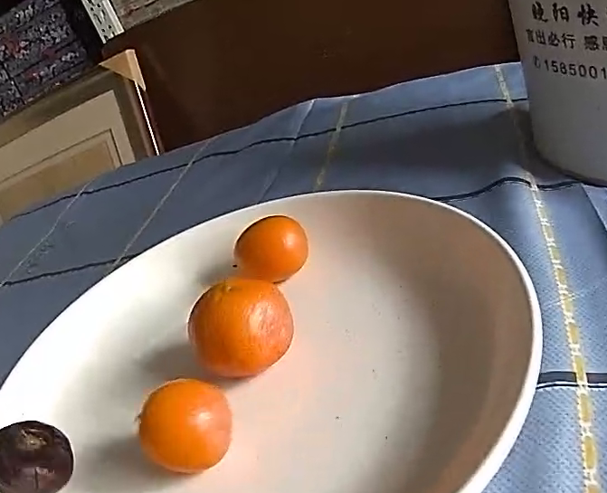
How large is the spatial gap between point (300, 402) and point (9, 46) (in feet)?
4.697

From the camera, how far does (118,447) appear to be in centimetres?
23.9

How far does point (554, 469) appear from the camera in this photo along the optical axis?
17.0cm

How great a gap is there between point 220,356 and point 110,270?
22.5 cm

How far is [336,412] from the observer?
0.714 ft

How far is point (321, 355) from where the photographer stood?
9.87 inches

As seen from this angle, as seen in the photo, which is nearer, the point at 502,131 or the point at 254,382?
the point at 254,382

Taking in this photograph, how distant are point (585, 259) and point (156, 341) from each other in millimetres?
236

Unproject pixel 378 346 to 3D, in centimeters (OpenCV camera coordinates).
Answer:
(3.4, 4.4, 24.3)

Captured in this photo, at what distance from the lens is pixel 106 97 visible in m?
1.167

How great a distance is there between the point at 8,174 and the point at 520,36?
1.295m

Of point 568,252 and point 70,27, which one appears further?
point 70,27

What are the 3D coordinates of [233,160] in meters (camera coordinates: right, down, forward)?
(-0.065, -0.084, 0.532)

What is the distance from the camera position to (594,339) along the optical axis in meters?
0.217

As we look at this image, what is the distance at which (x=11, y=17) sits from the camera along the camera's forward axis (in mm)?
1232

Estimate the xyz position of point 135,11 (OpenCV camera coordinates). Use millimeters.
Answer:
(-362, -561, 1167)

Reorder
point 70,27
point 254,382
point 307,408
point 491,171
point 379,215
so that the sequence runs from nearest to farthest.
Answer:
point 307,408
point 254,382
point 379,215
point 491,171
point 70,27

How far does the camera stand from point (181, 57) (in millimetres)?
1162

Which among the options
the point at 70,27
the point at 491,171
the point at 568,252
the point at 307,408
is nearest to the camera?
the point at 307,408

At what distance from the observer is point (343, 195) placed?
12.58 inches

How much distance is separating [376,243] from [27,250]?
1.352 feet

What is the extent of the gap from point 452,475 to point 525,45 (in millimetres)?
284

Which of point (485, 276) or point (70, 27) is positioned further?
point (70, 27)
